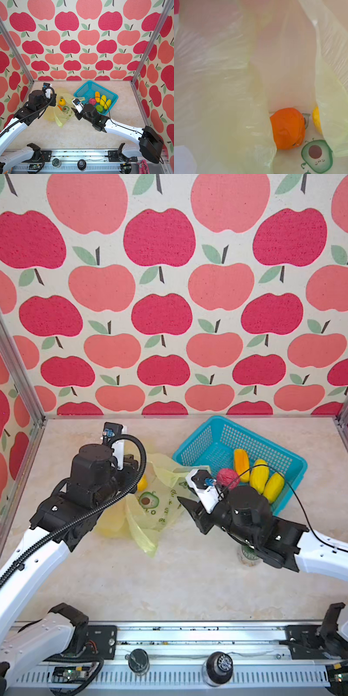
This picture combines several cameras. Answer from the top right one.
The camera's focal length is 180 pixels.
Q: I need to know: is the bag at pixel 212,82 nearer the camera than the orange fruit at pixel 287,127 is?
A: yes
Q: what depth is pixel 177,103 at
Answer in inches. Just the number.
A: 7.6
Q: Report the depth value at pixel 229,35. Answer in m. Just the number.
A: 0.169
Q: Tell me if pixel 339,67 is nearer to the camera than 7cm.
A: no
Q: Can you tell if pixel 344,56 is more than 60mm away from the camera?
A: yes
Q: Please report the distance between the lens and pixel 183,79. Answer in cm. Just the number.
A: 18.4
